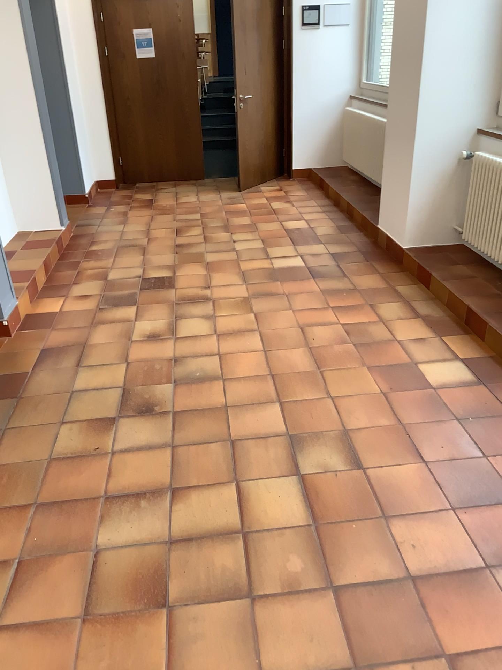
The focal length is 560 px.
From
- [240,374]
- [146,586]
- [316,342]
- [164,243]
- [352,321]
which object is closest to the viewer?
[146,586]

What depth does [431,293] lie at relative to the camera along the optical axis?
3678 millimetres

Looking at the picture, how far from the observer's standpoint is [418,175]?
391 centimetres

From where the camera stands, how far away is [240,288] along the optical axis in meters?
3.85

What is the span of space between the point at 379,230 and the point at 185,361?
7.91ft

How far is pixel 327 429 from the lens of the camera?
2.41 metres

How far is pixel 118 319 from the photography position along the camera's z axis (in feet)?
11.4

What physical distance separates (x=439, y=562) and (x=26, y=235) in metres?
4.25

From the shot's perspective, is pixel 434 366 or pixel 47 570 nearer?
pixel 47 570

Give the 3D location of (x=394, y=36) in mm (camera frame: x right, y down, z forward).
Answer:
(1071, -2150, 4117)

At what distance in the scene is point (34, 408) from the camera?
2.62 metres

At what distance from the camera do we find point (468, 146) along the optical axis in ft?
12.7

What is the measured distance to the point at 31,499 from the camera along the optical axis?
6.78 ft

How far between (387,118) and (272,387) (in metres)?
2.68

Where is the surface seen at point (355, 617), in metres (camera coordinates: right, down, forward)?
(0.30, 0.84, 1.61)

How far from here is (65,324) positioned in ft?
11.3

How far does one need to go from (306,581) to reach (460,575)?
0.48 metres

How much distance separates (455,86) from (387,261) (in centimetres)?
126

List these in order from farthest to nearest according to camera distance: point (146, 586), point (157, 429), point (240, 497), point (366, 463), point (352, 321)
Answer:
point (352, 321) → point (157, 429) → point (366, 463) → point (240, 497) → point (146, 586)

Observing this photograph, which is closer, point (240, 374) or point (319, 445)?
point (319, 445)

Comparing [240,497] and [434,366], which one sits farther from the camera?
[434,366]

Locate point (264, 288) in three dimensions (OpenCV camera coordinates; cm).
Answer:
(10, -27, 384)

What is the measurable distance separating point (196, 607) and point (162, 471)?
0.64 m
